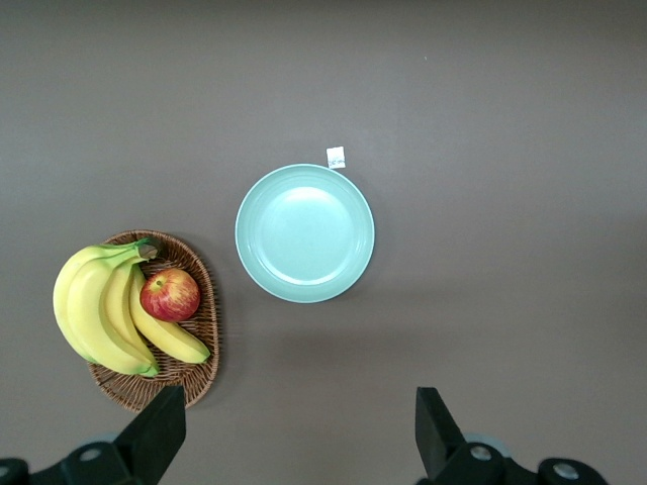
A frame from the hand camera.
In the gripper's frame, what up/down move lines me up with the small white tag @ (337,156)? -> Up: 15.7 cm.
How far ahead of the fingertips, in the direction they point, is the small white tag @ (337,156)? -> 41.5 cm.
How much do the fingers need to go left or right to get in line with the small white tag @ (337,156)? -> Right: 2.5 cm.
